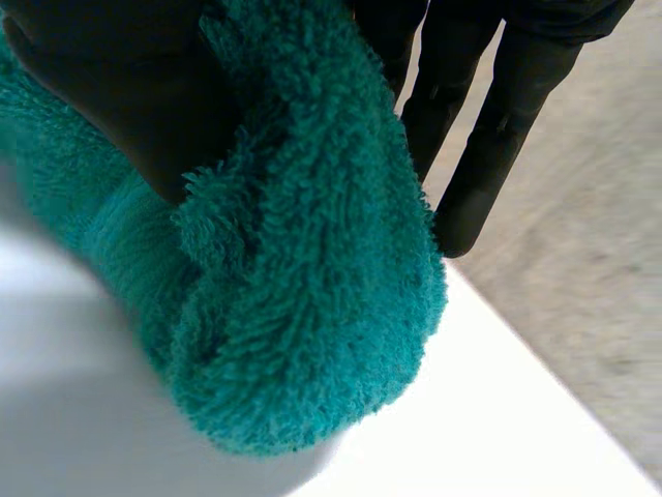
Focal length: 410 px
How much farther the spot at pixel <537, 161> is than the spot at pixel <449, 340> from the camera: 25.7cm.
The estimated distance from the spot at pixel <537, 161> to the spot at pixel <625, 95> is 13.1cm.
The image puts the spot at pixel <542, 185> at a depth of 58.6cm.
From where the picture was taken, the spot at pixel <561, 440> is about 34.4cm away.
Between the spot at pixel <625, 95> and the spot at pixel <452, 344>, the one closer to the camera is the spot at pixel <452, 344>.
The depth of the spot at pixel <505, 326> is 56.7cm.
